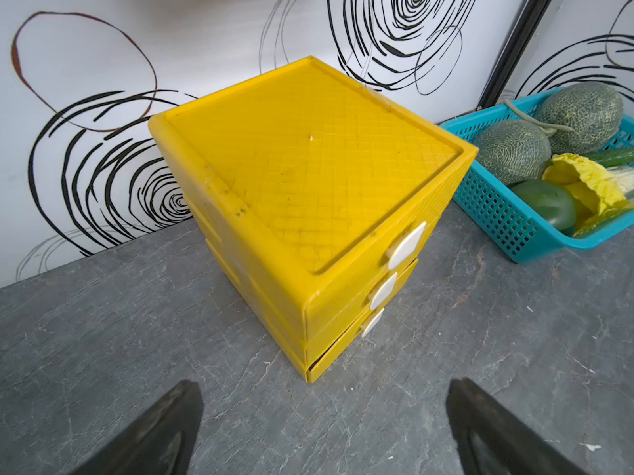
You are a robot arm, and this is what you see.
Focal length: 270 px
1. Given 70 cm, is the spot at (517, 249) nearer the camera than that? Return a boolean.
true
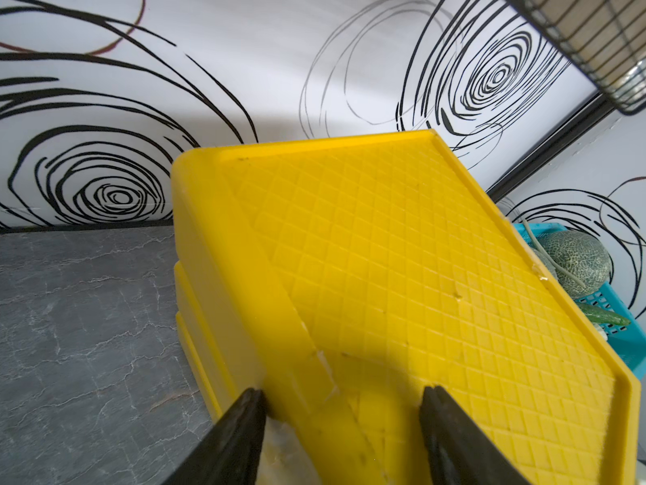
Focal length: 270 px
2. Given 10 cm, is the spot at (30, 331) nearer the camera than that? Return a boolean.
false
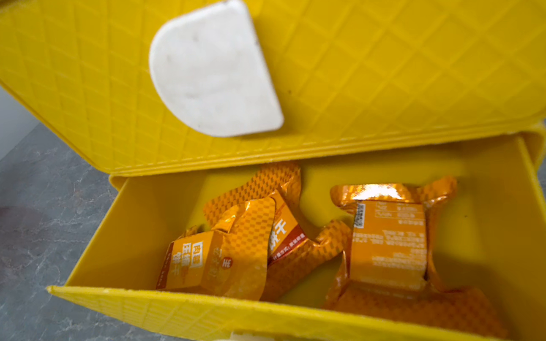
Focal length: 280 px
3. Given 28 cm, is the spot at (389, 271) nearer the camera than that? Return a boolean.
true
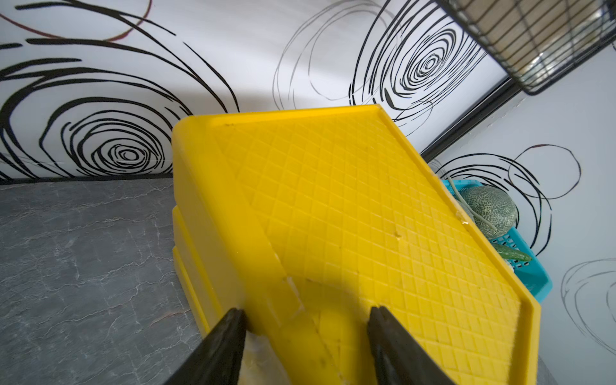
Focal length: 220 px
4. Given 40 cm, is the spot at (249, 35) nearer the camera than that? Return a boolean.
true
